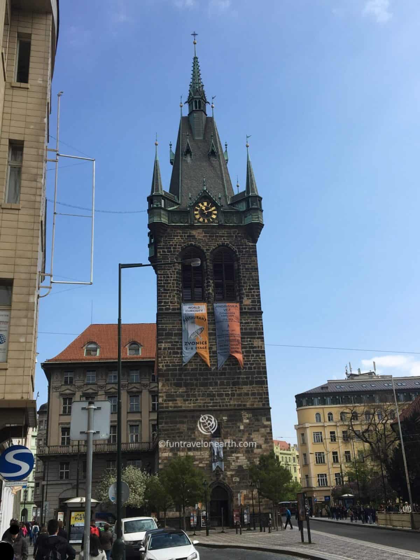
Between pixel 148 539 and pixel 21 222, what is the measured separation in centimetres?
946

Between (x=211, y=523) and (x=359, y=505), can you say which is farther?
(x=359, y=505)

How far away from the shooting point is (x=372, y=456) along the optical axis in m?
68.6

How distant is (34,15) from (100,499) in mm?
49323

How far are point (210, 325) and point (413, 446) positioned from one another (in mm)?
16959

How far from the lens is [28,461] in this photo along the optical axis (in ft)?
39.0

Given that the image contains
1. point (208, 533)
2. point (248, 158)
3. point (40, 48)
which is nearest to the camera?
point (40, 48)

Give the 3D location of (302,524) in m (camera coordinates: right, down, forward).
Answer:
(3.94, 10.39, 25.78)

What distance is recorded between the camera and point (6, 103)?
16.7 m

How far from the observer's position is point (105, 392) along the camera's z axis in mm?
63750

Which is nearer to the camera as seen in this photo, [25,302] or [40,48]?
[25,302]

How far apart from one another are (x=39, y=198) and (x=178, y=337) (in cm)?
3100

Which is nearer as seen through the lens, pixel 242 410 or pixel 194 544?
pixel 194 544

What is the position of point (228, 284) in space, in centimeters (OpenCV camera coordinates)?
(148, 35, 4891)

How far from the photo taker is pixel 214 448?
1718 inches

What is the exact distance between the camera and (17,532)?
12.2ft

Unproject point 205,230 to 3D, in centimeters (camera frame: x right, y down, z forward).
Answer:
(-36, -413, 5012)

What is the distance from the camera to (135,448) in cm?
6041

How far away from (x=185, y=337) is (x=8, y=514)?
2212cm

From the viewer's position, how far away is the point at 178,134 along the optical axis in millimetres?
57406

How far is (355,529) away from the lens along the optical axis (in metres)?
39.1

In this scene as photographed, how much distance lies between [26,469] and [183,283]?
36823 mm

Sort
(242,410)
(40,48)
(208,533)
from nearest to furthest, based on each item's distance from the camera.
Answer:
1. (40,48)
2. (208,533)
3. (242,410)
